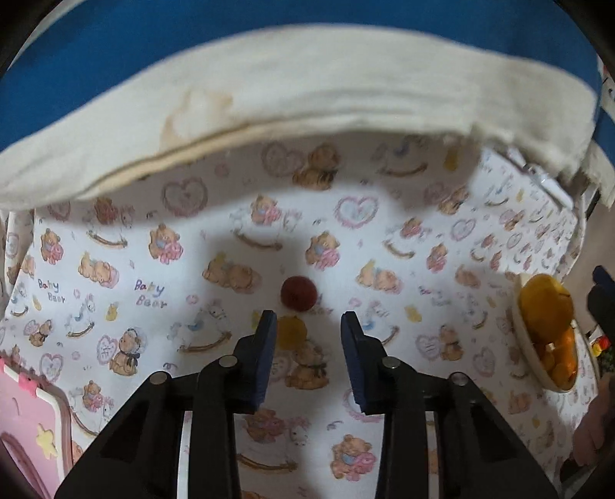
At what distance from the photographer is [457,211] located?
0.194 meters

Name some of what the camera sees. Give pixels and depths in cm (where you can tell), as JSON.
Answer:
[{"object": "cream bowl", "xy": [528, 346]}, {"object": "small round red fruit", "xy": [299, 294], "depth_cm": 16.6}, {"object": "white bear-printed cloth", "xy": [154, 269], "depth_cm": 16.8}, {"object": "small round yellow fruit", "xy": [292, 332], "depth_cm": 16.0}]

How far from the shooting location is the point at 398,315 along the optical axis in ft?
0.624

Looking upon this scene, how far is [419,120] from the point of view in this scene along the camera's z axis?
0.077 meters

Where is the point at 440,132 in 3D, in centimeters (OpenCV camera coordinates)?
(5.7, -5.3, 7.9)

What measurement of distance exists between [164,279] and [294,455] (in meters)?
0.162

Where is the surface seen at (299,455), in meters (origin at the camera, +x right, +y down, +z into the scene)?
(-0.004, 0.118, 0.103)

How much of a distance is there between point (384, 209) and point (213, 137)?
0.150 meters

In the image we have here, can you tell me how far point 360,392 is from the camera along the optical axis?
0.230 ft

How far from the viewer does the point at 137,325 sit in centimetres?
13.8

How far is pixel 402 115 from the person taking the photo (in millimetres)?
76

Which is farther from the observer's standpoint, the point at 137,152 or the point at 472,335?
the point at 472,335

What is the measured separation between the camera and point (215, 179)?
0.482 feet

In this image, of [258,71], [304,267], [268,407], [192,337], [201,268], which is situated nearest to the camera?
[258,71]

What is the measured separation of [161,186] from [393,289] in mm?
214

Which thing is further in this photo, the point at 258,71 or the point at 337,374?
the point at 337,374

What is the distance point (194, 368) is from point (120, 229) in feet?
0.402

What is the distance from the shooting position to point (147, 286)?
0.163 metres
